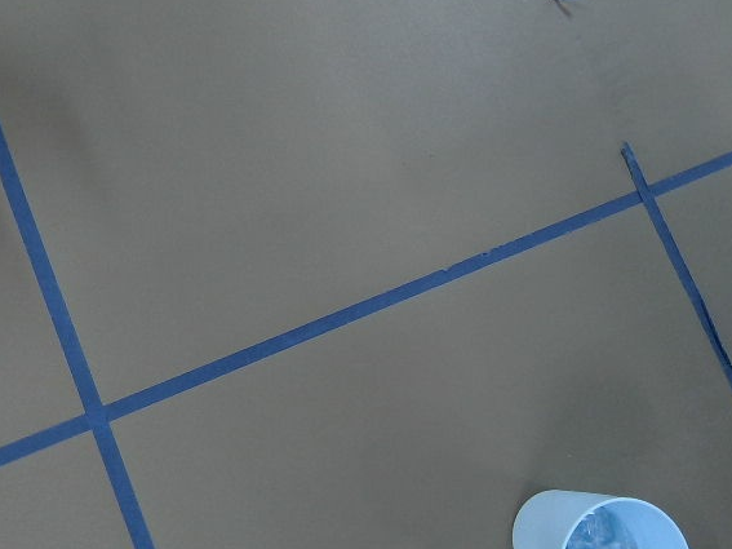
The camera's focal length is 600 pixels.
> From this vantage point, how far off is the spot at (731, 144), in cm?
Roughly 46.1 cm.
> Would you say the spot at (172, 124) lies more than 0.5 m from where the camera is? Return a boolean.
false
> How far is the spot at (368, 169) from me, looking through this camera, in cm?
It's 40.8 cm away.
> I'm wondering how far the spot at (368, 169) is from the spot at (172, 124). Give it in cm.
About 13.1 cm.
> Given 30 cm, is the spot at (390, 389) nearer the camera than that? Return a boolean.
false
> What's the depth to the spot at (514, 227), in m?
0.418 m, roughly.
